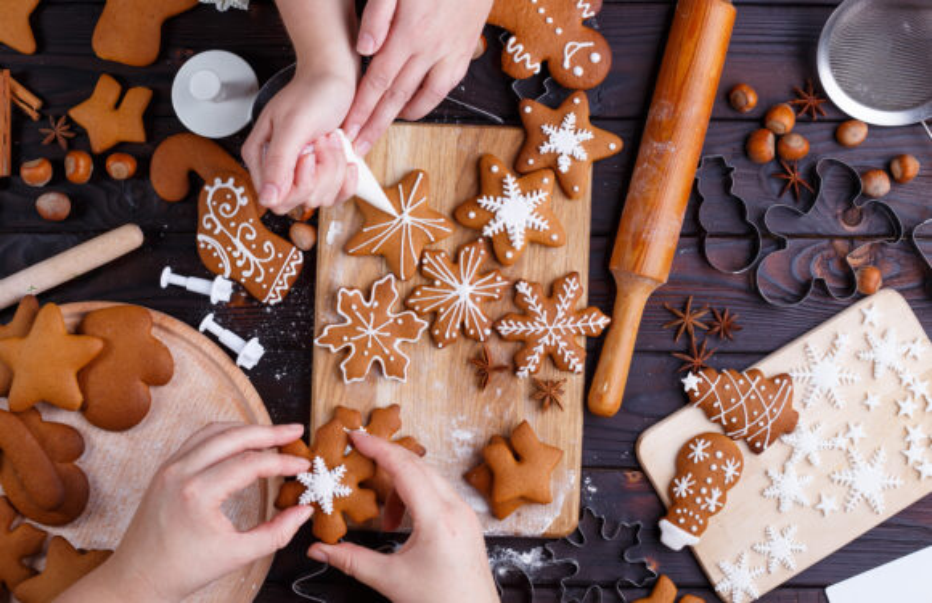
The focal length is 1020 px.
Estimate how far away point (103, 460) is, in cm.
63.4
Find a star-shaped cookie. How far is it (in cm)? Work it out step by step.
Pixel: (400, 225)
Opposite edges: (376, 254), (429, 187)
Span in pixels = √((429 - 376)² + (254 - 187)²) = 85 px
Actual span ≈ 5.4 cm
Distance from the camera = focal length · actual span / span in pixels = 1020 · 5.4 / 85 = 64.8 cm
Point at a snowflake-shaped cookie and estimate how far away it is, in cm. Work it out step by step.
Pixel: (550, 325)
Opposite edges: (515, 354), (582, 293)
Span in pixels = √((582 - 515)² + (354 - 293)²) = 91 px
Actual span ≈ 5.7 cm
Distance from the camera = focal length · actual span / span in pixels = 1020 · 5.7 / 91 = 63.9 cm
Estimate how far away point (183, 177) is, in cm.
65.4
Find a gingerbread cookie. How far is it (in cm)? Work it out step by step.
Pixel: (331, 479)
Opposite edges: (330, 542), (343, 409)
Span in pixels = √((343 - 330)² + (542 - 409)²) = 134 px
Actual span ≈ 8.1 cm
Distance from the camera = focal length · actual span / span in pixels = 1020 · 8.1 / 134 = 61.7 cm
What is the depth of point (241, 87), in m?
0.651
